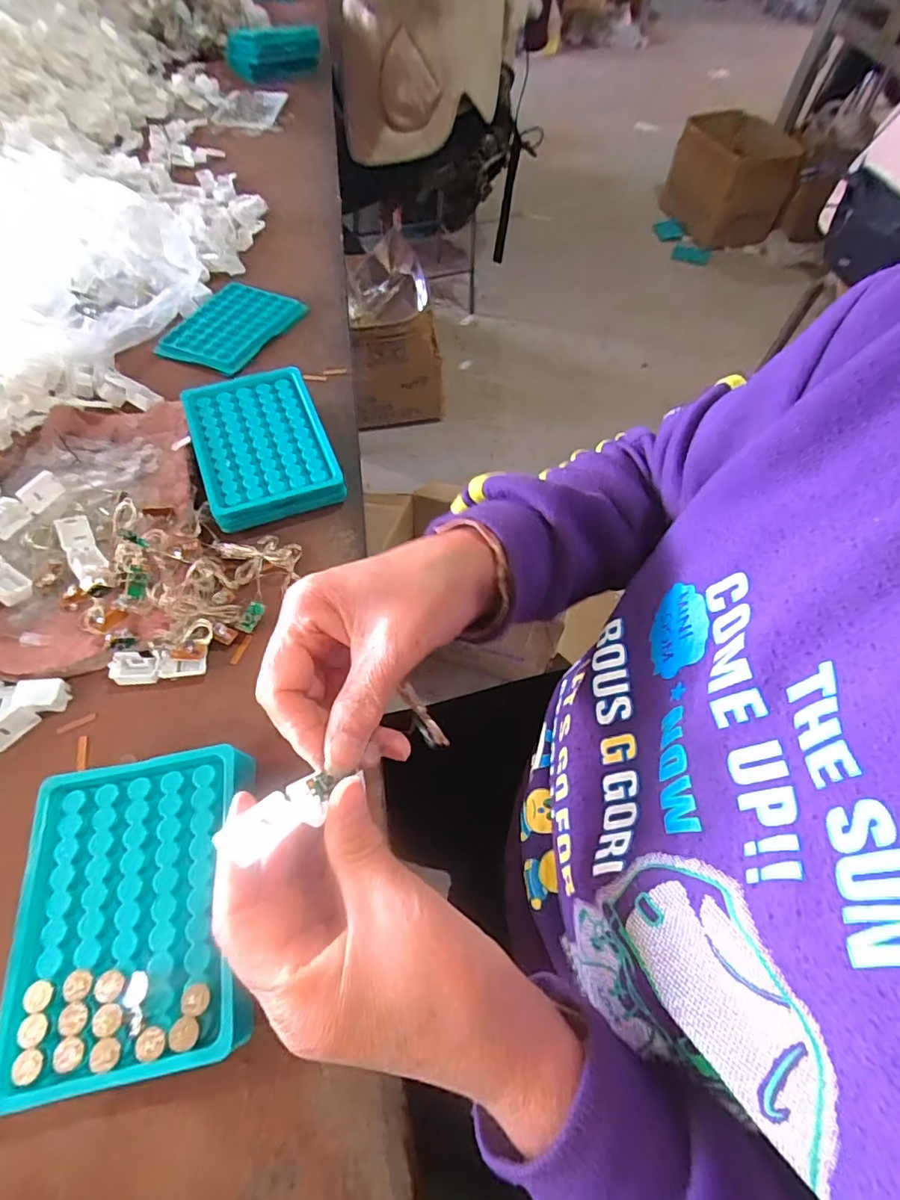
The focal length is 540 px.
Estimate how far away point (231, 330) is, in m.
0.534
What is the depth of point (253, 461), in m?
0.410
